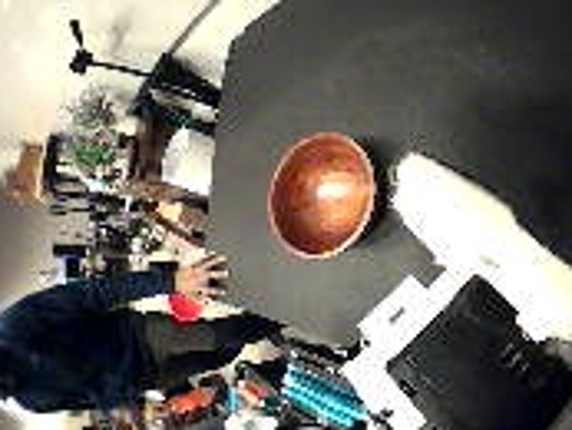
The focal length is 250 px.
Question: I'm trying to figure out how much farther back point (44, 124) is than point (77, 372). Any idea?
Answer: Approx. 83.8cm.

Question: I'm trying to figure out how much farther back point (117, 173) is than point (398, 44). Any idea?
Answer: Approx. 104.6cm.

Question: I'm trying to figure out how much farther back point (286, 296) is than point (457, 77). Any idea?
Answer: Approx. 16.6cm.

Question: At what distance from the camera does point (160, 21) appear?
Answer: Approx. 73.7cm.

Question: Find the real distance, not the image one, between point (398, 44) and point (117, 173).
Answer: Approx. 167.6cm.

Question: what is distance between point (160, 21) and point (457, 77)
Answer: Approx. 99.1cm.

